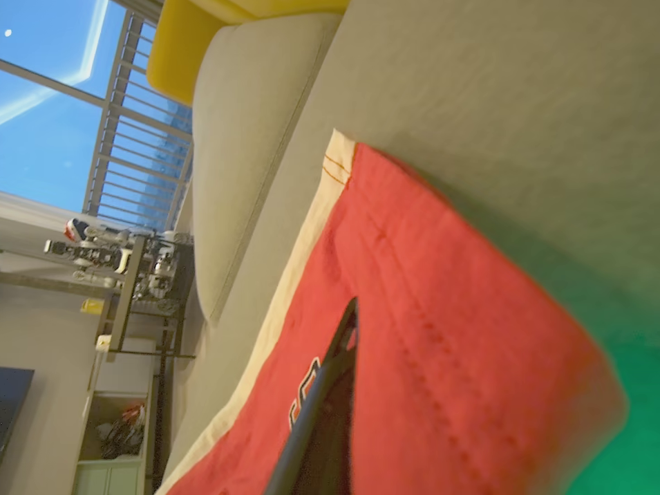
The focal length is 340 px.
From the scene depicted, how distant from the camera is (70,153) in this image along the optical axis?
3.561m

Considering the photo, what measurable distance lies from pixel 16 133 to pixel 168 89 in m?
1.948

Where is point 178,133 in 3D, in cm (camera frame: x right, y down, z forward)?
(-152.0, -114.3, 371.3)

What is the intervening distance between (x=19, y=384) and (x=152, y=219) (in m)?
2.083

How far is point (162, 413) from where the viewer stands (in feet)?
8.610

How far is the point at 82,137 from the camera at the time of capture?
11.576 feet

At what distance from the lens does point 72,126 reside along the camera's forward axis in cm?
346.3

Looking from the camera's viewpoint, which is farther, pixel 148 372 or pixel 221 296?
pixel 148 372

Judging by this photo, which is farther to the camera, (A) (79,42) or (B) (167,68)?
(A) (79,42)

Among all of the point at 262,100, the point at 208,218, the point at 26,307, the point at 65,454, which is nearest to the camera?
the point at 262,100

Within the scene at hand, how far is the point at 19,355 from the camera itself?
264.4cm

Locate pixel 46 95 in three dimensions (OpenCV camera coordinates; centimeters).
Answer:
(-250.2, -134.6, 329.4)

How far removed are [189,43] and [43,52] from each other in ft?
5.651

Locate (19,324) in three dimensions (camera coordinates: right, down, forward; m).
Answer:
(-2.489, 0.621, 2.869)

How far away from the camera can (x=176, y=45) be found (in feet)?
7.842

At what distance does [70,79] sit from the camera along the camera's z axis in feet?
10.801

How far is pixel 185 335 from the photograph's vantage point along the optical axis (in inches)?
99.01

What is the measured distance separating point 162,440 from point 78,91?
3.098m

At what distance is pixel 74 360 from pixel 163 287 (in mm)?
854

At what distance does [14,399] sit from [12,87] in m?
2.625

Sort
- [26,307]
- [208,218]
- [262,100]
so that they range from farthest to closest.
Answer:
[26,307] → [208,218] → [262,100]

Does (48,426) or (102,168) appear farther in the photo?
(102,168)

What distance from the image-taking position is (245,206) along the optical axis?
551mm
